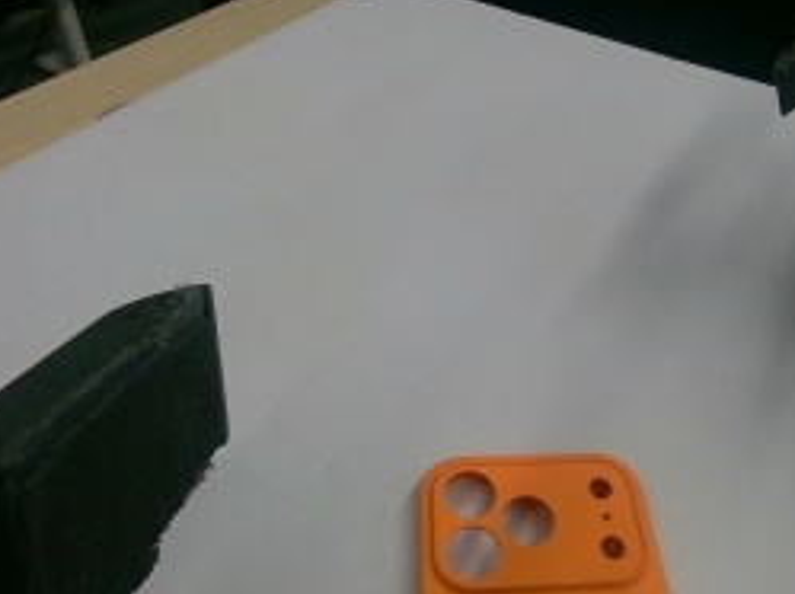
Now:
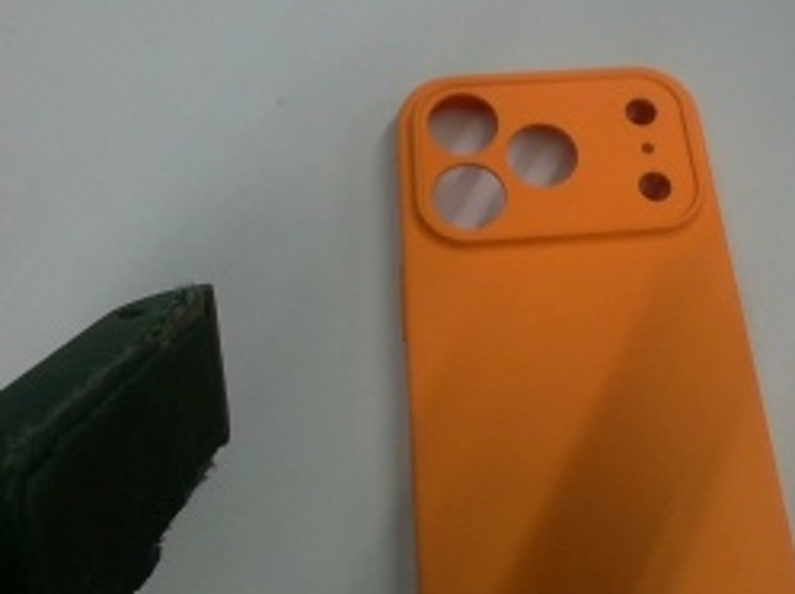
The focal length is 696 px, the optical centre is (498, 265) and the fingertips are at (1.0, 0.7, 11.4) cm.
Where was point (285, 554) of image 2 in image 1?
out of view
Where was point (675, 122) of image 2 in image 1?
[626, 497]
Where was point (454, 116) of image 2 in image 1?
[462, 487]
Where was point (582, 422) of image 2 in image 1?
out of view
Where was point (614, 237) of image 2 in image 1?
[584, 589]
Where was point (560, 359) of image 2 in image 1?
out of view
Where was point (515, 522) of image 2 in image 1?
out of view
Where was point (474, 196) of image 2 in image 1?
[476, 552]
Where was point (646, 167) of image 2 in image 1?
[606, 532]
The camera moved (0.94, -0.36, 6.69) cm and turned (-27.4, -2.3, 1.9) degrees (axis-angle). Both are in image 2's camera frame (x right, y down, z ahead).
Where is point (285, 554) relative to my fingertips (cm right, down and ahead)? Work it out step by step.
Same point in image 1: out of view, so can't triangulate
Depth ≈ 14.4 cm
Right of the camera = (x − centre x) × depth / focal length = (285 − 498) × 14.4 / 696 = -4.4 cm
Down from the camera = (y − centre y) × depth / focal length = (554 − 265) × 14.4 / 696 = 6.0 cm
Offset = (right, down, depth) − fingertips = (-4.4, 6.0, 14.4) − (1.0, 0.7, 11.4) = (-5.4, 5.3, 3.0) cm
Between the fingers? no
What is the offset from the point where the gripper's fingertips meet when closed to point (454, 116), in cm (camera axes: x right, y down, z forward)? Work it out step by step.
Same point in image 1: (462, 487)
Lens distortion: small
Corrected for the turn = (462, 487) rotated by (27.4, 2.3, -1.9) degrees = (493, 146)
Shift in x = 493 − 454 = 39 px
Pixels from centre = 493 − 498 = -5 px
Depth = (focal length × move right − pixels from centre × move ahead) / shift = (696 × 0.94 − (-5) × 6.69) / 39 = (654.24 − (-33.45)) / 39 = 687.69 / 39 = 17.6 cm
Right of the camera = (x − centre x) × depth / focal length = (454 − 498) × 17.6 / 696 = -1.1 cm
Down from the camera = (y − centre y) × depth / focal length = (116 − 265) × 17.6 / 696 = -3.8 cm
Offset = (right, down, depth) − fingertips = (-1.1, -3.8, 17.6) − (1.0, 0.7, 11.4) = (-2.1, -4.5, 6.2) cm
Between the fingers? no
